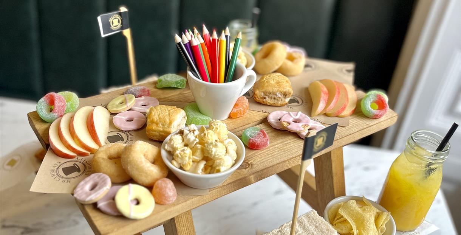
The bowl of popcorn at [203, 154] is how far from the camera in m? 0.694 meters
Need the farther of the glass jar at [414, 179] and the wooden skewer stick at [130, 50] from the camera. the wooden skewer stick
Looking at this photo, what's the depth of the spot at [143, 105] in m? 0.835 meters
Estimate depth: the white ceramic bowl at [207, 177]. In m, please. 0.670 meters
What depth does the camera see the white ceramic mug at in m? 0.763 meters
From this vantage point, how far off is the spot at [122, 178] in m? 0.698 meters
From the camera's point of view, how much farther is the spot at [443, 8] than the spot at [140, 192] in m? 0.520 meters
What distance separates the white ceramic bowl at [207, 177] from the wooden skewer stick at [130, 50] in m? 0.362 meters
